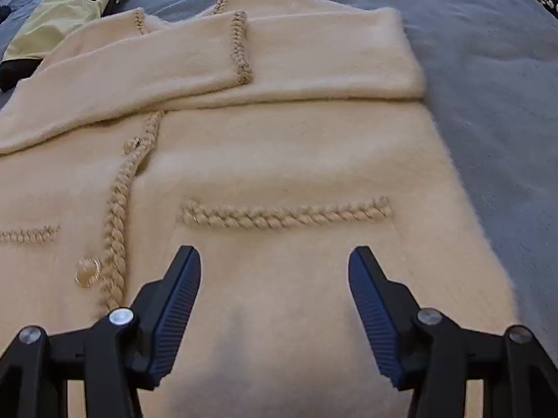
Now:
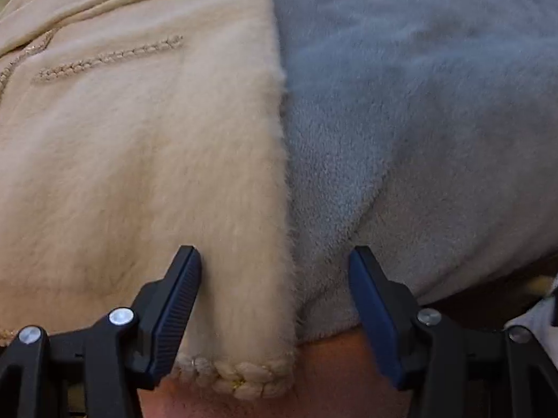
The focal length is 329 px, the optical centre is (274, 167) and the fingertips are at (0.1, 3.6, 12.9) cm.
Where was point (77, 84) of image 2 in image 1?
[272, 250]
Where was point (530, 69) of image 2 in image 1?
out of view
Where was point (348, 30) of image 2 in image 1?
[526, 205]
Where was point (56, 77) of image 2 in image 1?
[225, 225]
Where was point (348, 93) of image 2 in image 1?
[556, 301]
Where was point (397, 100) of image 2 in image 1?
out of view
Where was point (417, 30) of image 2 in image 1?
out of view
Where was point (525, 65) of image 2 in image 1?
out of view
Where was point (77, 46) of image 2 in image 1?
[232, 173]
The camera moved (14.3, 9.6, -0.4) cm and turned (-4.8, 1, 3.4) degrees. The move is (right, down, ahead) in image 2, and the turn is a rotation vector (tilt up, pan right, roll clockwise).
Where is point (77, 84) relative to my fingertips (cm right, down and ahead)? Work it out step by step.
Match in image 1: (272, 250)
Lens distortion: too large to triangulate
Depth by eye: about 20.4 cm
Right of the camera: about -14.4 cm
Down from the camera: about -6.1 cm
Offset = (right, down, depth) - fingertips = (-14.4, -6.1, 20.4) - (0.1, 3.6, 12.9) = (-14.5, -9.7, 7.5) cm
Between the fingers? no
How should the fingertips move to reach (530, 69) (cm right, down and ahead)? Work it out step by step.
Match in image 1: out of view, so can't triangulate
Depth by eye: about 13.7 cm
Right of the camera: about 14.3 cm
Down from the camera: about -5.5 cm
Offset = (right, down, depth) - fingertips = (14.3, -5.5, 13.7) - (0.1, 3.6, 12.9) = (14.2, -9.1, 0.8) cm
Between the fingers? no
